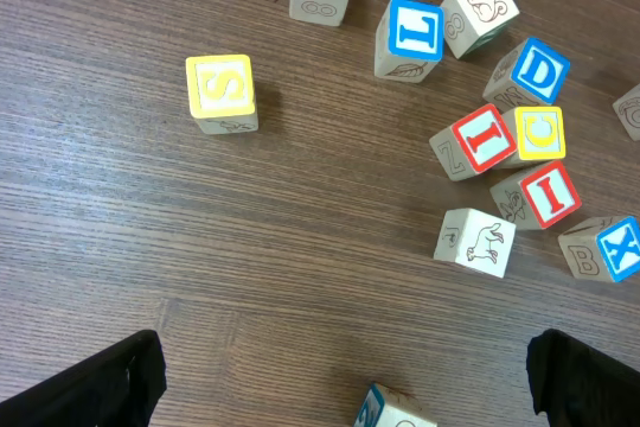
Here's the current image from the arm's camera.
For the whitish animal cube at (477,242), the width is 4 cm.
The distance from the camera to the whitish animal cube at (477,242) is 20 cm.
